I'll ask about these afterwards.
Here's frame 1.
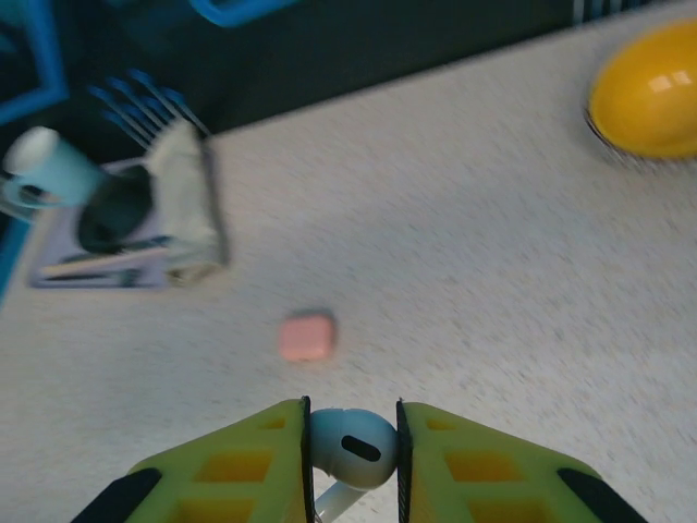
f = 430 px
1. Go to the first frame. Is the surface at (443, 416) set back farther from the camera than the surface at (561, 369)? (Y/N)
N
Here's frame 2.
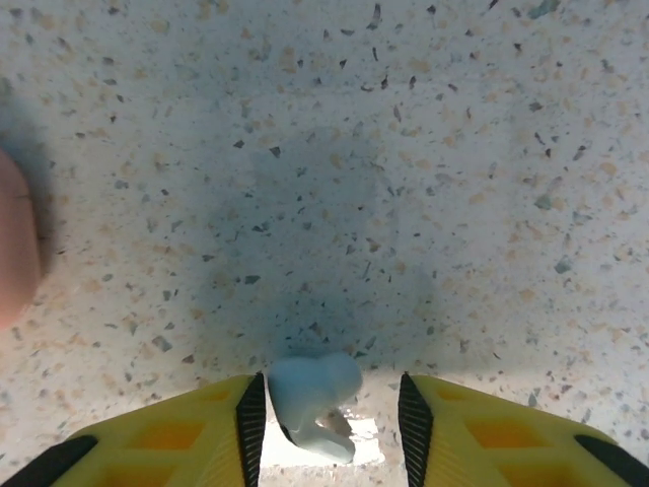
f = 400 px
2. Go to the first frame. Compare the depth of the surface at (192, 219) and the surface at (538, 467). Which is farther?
As for the surface at (192, 219) and the surface at (538, 467), the farther away is the surface at (192, 219).
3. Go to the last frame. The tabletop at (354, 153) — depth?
The distance from the camera to the tabletop at (354, 153) comes out to 93 millimetres.
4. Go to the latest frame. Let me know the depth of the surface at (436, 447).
The distance from the camera to the surface at (436, 447) comes out to 64 millimetres.
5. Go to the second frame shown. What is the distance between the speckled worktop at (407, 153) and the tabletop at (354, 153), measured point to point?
The direct distance between the speckled worktop at (407, 153) and the tabletop at (354, 153) works out to 12 millimetres.
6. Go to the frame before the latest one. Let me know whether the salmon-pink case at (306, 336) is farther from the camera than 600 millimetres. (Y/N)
N
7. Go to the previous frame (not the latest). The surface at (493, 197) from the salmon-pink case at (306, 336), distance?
distance from the surface at (493, 197) to the salmon-pink case at (306, 336) is roughly 230 millimetres
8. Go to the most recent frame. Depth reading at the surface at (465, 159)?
Relative to the camera, the surface at (465, 159) sits at a depth of 94 millimetres.
